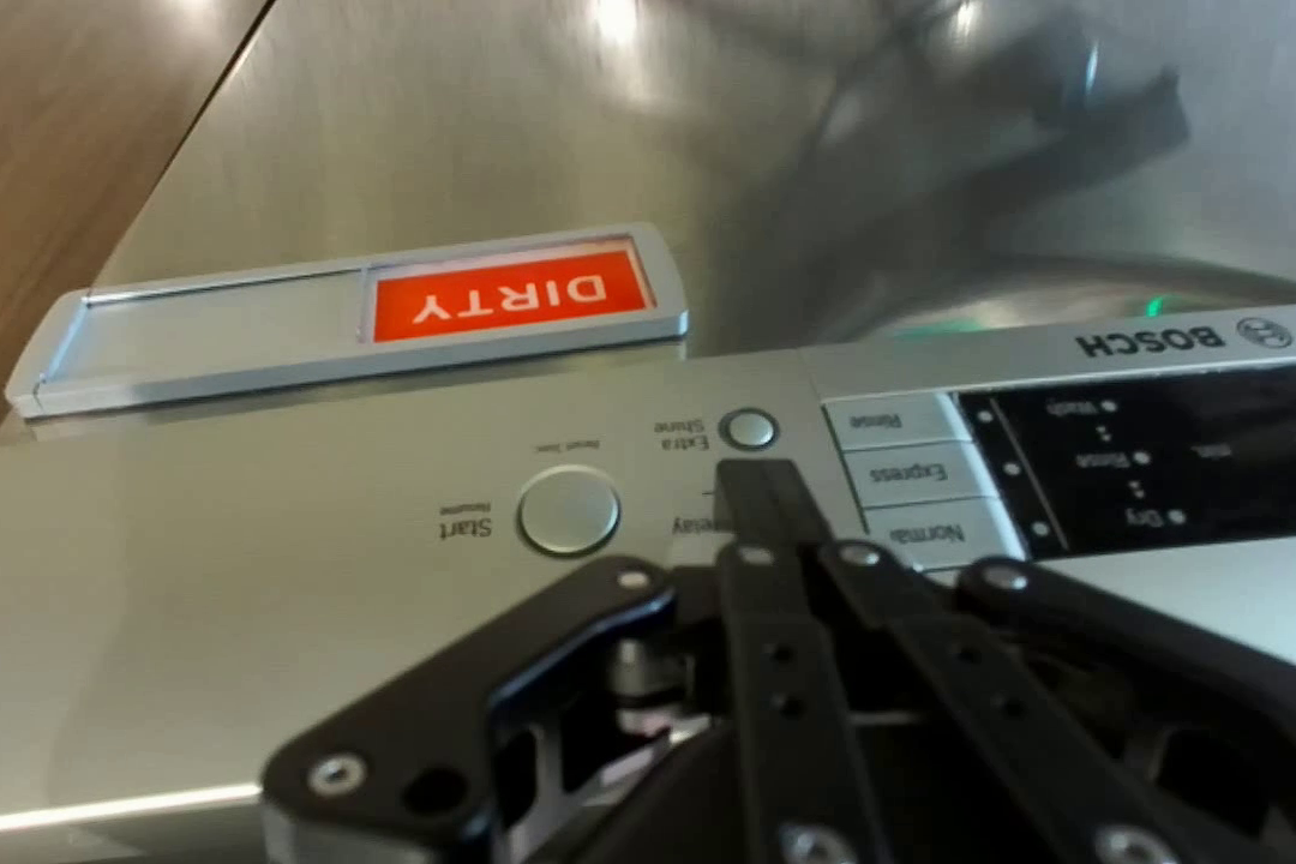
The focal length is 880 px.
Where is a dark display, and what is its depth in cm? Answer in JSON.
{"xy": [1198, 462], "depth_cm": 18.8}
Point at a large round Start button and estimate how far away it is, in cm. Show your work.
Pixel: (569, 509)
Edges: (516, 512), (621, 512)
Apparent size = 621 - 516 = 105 px
Physical size ~ 2.2 cm
Depth = focal length * physical size / apparent size = 880 * 2.2 / 105 = 18.4 cm
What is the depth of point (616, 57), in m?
0.44
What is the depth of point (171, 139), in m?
0.40
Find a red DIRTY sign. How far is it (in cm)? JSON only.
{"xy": [508, 293], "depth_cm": 25.0}
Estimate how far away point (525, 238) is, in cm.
27.3
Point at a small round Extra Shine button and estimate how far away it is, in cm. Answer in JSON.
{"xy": [748, 429], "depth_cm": 19.6}
